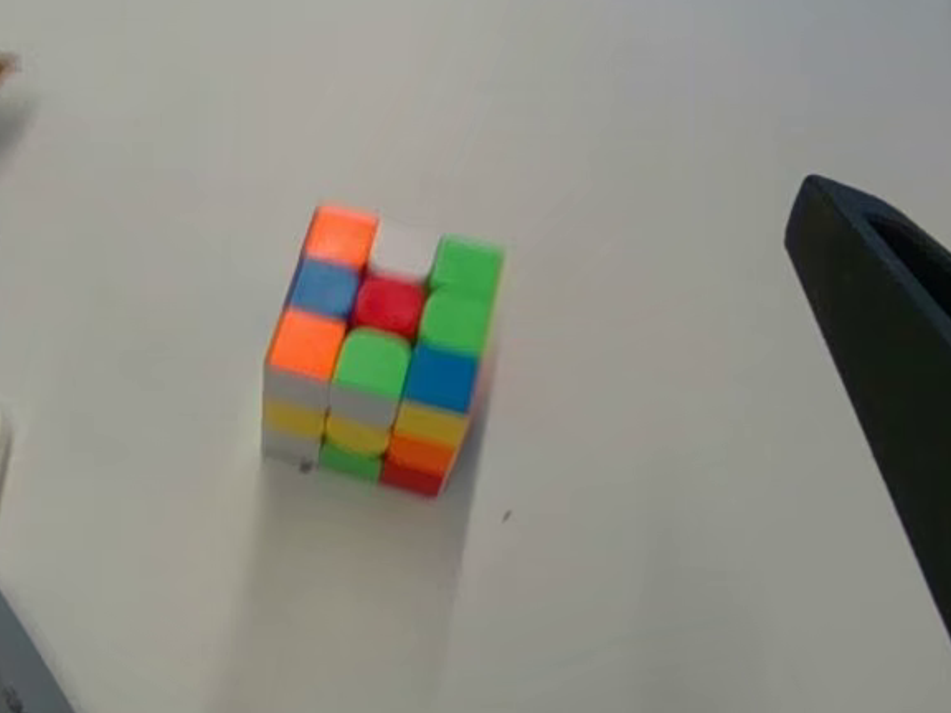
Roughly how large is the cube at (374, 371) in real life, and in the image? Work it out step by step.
Actual span: about 7.6 cm
Opposite edges: (349, 476), (409, 227)
Apparent span = sqrt((409 - 349)^2 + (476 - 227)^2) = 256 px
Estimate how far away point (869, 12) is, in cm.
45.5
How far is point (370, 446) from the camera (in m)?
0.304
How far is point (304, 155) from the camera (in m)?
0.399
